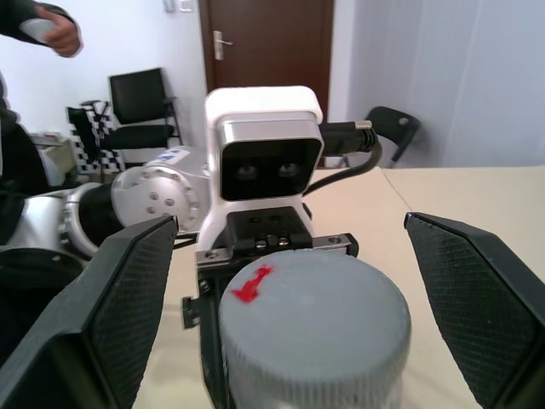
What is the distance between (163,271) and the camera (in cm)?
8.8

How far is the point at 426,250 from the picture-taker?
91mm

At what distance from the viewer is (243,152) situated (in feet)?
0.439

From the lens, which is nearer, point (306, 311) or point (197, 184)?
point (306, 311)

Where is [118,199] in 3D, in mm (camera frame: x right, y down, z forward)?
(-109, -4, 244)

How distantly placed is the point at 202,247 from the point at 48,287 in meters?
0.140

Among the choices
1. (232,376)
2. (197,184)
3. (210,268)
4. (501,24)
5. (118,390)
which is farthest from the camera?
(501,24)

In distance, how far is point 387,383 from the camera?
0.075 m

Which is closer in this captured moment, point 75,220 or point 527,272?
point 527,272

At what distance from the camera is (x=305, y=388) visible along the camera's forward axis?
2.68 inches

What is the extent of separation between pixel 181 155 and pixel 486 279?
0.220 m

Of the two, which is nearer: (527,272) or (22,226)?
(527,272)

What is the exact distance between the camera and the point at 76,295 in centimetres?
6.1

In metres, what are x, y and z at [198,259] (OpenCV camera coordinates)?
(-0.031, 0.025, 0.152)

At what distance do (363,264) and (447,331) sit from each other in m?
0.028

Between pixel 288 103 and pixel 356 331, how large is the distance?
95 millimetres

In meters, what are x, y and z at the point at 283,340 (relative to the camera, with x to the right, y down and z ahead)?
(0.003, 0.031, 0.076)

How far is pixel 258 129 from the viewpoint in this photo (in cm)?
13.2

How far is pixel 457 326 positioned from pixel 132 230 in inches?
3.19

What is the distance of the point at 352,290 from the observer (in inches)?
3.54

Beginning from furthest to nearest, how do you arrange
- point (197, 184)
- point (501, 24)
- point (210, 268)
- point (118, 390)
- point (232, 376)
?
point (501, 24)
point (197, 184)
point (210, 268)
point (232, 376)
point (118, 390)

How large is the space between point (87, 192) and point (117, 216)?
4.3 centimetres

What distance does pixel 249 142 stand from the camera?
0.427 feet
